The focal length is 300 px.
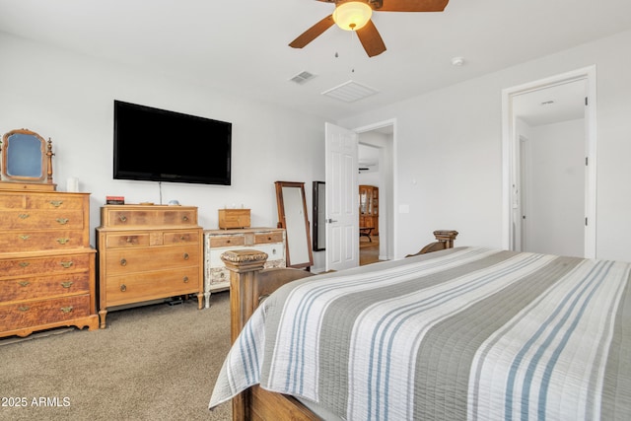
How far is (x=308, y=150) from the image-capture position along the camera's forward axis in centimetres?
481

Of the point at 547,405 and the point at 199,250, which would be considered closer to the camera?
the point at 547,405

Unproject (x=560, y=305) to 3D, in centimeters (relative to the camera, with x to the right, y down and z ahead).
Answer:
(76, 29, 93)

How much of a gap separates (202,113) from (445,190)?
3.18 metres

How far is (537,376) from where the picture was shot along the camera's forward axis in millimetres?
553

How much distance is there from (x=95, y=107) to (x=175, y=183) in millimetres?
1046

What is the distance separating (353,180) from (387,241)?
1825mm

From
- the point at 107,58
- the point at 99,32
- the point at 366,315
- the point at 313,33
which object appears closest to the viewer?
the point at 366,315

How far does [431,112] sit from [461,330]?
3.75 m

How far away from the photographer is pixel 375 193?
1134cm

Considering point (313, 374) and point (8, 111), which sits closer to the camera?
point (313, 374)

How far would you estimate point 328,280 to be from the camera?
1.14 metres

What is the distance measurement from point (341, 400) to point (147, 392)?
4.59ft

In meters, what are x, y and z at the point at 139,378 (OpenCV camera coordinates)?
(-1.06, 1.01, 1.81)

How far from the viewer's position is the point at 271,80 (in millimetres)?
3539

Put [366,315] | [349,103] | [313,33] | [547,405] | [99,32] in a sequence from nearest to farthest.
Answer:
[547,405] → [366,315] → [313,33] → [99,32] → [349,103]

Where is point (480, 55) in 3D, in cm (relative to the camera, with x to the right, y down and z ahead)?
(165, -154, 298)

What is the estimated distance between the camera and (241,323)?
1.17m

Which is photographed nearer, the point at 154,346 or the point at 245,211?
the point at 154,346

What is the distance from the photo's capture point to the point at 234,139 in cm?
399

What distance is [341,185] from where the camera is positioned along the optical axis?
15.0 ft

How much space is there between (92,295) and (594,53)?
4.97 metres

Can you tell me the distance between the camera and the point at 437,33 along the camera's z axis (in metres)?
2.57
